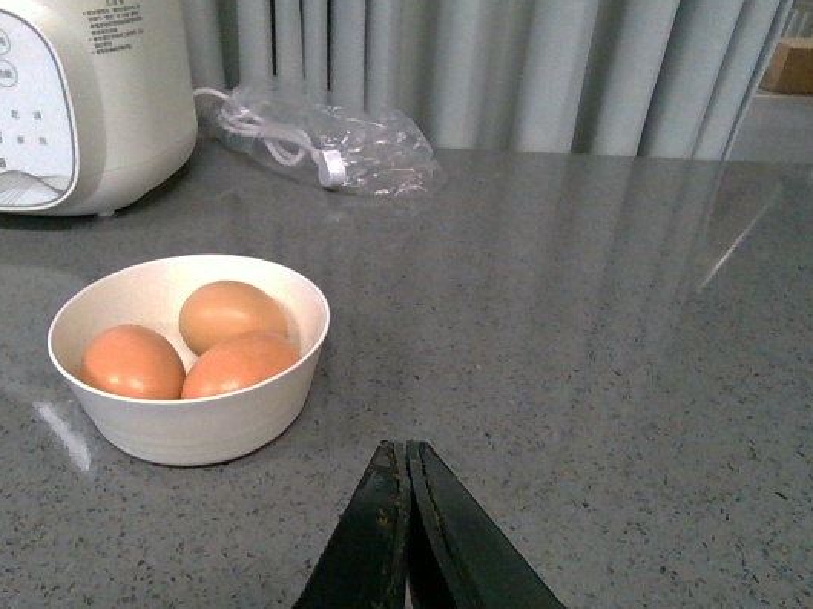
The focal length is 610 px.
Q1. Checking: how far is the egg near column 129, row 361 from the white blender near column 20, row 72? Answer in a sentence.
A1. The egg near column 129, row 361 and the white blender near column 20, row 72 are 24.7 cm apart.

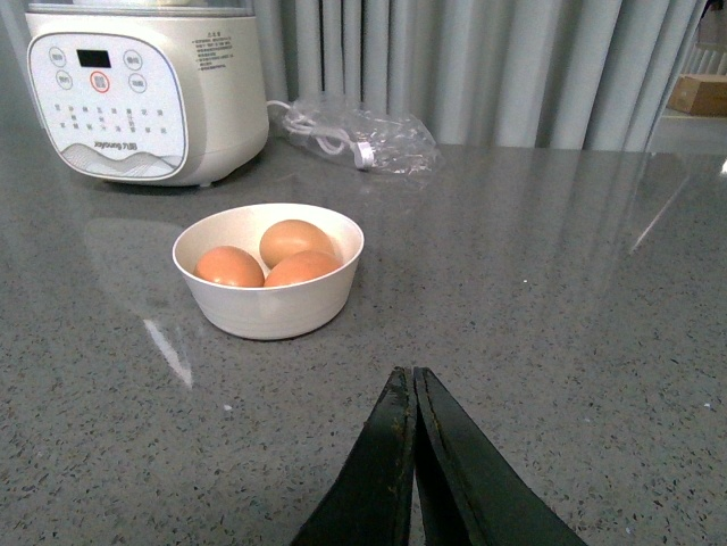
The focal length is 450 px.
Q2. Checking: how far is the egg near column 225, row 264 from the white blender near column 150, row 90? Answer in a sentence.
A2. The egg near column 225, row 264 and the white blender near column 150, row 90 are 24.3 cm apart.

